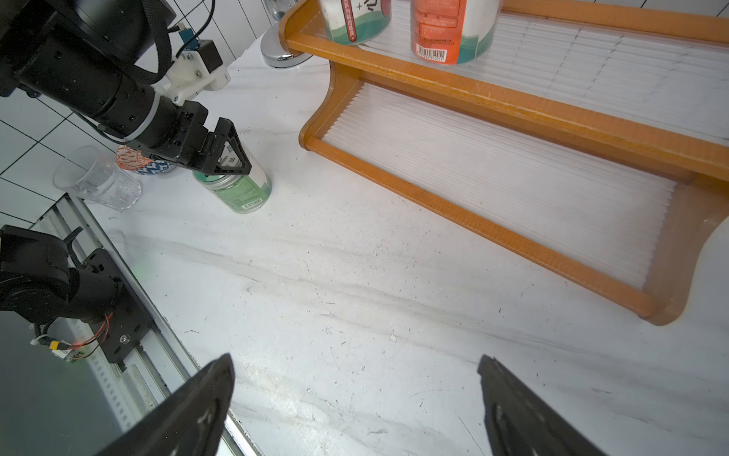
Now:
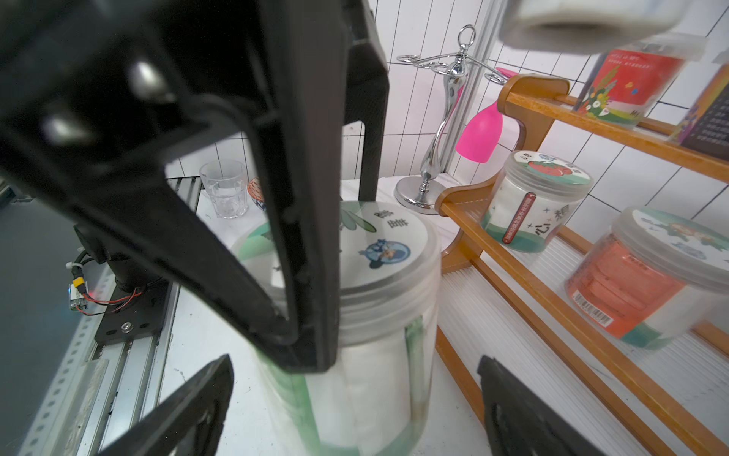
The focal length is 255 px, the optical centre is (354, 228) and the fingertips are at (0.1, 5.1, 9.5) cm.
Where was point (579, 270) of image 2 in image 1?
[411, 22]
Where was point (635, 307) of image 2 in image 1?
[452, 27]
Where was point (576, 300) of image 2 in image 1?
[421, 53]
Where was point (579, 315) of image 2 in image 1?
[428, 67]
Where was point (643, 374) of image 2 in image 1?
[487, 84]
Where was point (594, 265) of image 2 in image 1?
[415, 9]
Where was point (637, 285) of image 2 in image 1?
[443, 4]
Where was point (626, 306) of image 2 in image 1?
[447, 30]
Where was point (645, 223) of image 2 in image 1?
out of view
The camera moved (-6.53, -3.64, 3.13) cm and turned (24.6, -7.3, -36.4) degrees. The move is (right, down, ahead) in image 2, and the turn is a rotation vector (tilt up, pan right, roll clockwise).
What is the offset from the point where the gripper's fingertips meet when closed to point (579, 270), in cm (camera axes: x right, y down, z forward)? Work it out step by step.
In image 1: (411, 22)
Lens distortion: small, but non-square pixels can throw off triangulation
Depth ≈ 25.0 cm
Right of the camera ≈ 22.2 cm
Down from the camera ≈ 3.9 cm
Offset = (right, down, depth) - fingertips = (22.2, 3.9, 25.0) - (0.1, 5.1, 9.5) = (22.1, -1.2, 15.5) cm
If I closed now, would that point be between the fingertips? no
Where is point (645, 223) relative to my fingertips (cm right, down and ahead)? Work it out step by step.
In image 1: out of view, so can't triangulate
Depth ≈ 20.7 cm
Right of the camera = (x - centre x) * depth / focal length = (645 - 354) * 20.7 / 255 = 23.6 cm
Down from the camera = (y - centre y) * depth / focal length = (223 - 228) * 20.7 / 255 = -0.4 cm
Offset = (right, down, depth) - fingertips = (23.6, -0.4, 20.7) - (0.1, 5.1, 9.5) = (23.5, -5.5, 11.2) cm
If I closed now, would that point be between the fingertips? no
